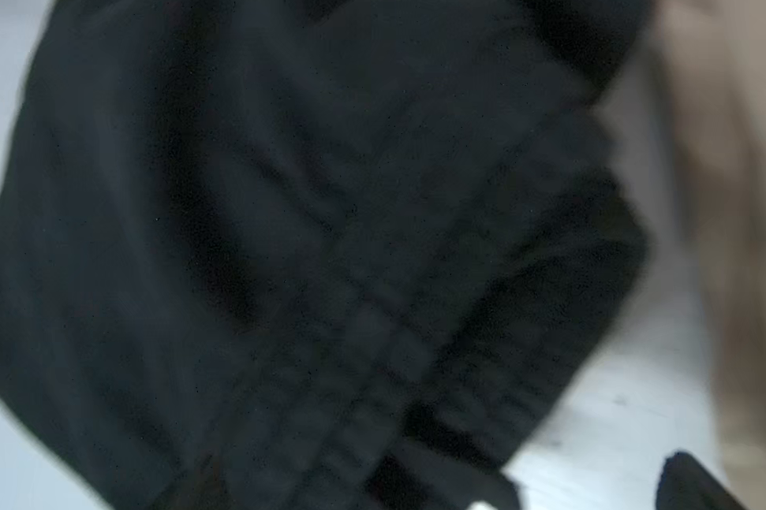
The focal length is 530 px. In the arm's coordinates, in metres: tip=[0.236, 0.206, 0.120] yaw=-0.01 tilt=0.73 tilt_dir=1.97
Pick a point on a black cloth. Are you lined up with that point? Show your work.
Black cloth: pixel (301, 268)
Going straight down, the gripper lands at: (522, 393)
Gap right in the image ≈ -0.060 m
Gap up in the image ≈ 0.036 m
Image right, in the arm's axes = (cos(yaw), sin(yaw)) = (cos(-0.01), sin(-0.01)) = (1.000, -0.010)
Image up, in the arm's axes = (-sin(yaw), cos(yaw)) = (0.010, 1.000)
Move = gap right × image right + gap up × image up = -0.060 × (1.000, -0.010) + 0.036 × (0.010, 1.000) = (-0.060, 0.037) m
New position = tip + move = (0.236, 0.206) + (-0.060, 0.037) = (0.176, 0.243) m
Length of the move = √((-0.060)² + 0.037²) = 0.070 m
Lined up (within 0.02 m)? 0.070 ≥ 0.02, so no
